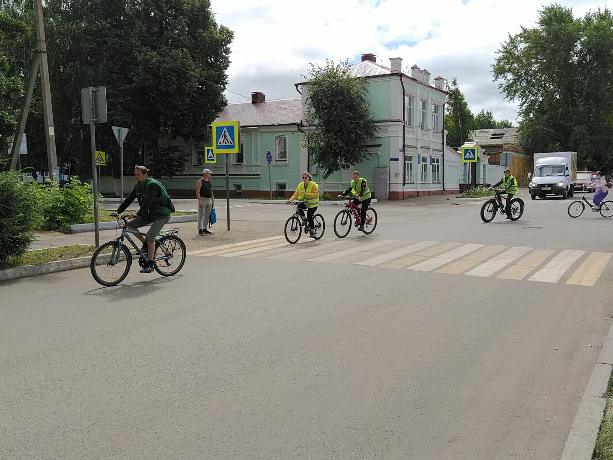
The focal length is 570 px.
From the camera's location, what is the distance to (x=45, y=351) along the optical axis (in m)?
5.13

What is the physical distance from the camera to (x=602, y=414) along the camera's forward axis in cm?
373

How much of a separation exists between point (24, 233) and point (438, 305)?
21.0ft

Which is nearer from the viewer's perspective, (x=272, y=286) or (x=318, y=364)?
(x=318, y=364)

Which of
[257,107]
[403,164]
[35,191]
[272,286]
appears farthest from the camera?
[257,107]

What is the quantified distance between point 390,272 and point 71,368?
5653mm

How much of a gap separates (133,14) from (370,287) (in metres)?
33.1

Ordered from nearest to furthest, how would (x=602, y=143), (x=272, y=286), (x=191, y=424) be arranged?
1. (x=191, y=424)
2. (x=272, y=286)
3. (x=602, y=143)

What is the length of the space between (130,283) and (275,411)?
17.3ft

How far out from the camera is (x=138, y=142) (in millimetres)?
37217

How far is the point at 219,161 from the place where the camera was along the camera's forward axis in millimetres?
42356

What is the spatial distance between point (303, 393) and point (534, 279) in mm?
5825

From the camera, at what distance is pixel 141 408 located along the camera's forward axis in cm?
387

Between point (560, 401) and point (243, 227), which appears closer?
point (560, 401)

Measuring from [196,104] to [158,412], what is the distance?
36.6 meters

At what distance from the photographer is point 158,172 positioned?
39375 mm

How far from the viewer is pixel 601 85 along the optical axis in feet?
170

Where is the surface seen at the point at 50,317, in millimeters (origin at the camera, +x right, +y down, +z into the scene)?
(-2885, 986, 6382)

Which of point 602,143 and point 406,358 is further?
point 602,143

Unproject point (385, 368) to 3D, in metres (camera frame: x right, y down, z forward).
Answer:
(0.65, 1.15, 4.72)

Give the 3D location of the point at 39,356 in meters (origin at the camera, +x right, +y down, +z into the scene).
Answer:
(-2.35, 1.11, 4.99)

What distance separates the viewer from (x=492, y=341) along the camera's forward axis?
5.53 metres

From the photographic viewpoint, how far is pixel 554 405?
4037 millimetres
